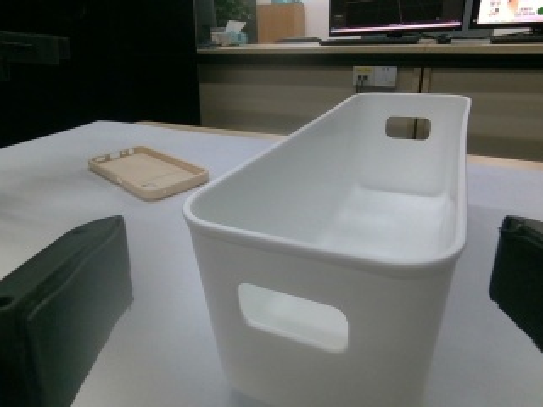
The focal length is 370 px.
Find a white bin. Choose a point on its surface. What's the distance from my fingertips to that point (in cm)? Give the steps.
Where the fingertips would meet: at (305, 224), depth: about 11.2 cm
White bin: at (328, 228), depth: about 31.2 cm
Ahead = object depth - fingertip depth = 31.2 - 11.2 = 20.0 cm
Right of the fingertips: about 3.5 cm
Down from the fingertips: about 1.5 cm
Straight-line distance = sqrt(ahead^2 + right^2 + down^2) = sqrt(20.0^2 + 3.5^2 + 1.5^2) = 20.4 cm
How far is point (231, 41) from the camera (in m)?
1.979
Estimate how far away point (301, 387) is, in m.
0.147
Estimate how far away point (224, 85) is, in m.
1.799
